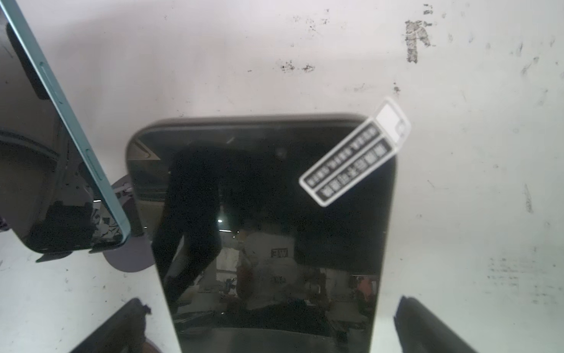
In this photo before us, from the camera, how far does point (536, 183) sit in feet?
0.698

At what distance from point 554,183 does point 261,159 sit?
0.264 m

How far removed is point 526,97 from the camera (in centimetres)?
22.9

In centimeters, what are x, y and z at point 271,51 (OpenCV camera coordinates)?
(-1.1, -12.0, 25.9)

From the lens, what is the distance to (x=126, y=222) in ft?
0.510

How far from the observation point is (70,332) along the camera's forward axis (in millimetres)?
212

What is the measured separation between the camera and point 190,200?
0.237 feet

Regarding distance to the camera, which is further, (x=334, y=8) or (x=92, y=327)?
(x=334, y=8)

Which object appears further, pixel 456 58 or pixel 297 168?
pixel 456 58

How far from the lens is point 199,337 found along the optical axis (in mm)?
97

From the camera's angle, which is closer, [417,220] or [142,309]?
[142,309]

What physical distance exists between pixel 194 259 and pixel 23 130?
0.387 ft

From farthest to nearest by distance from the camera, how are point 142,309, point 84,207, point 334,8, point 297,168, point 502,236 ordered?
point 334,8, point 502,236, point 84,207, point 142,309, point 297,168

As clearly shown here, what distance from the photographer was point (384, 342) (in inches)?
7.71

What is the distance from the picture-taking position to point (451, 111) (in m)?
0.230

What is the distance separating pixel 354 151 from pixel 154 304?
21.9 cm

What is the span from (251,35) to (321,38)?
74 millimetres

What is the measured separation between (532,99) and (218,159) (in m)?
0.289

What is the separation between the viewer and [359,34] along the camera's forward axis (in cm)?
25.6

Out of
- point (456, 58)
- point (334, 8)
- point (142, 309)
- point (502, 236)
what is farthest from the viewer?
point (334, 8)

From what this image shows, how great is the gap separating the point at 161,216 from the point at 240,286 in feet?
0.108

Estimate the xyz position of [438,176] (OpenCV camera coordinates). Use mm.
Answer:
(129, 0, 219)

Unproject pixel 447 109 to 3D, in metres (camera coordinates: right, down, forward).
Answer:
(0.145, -0.055, 0.231)
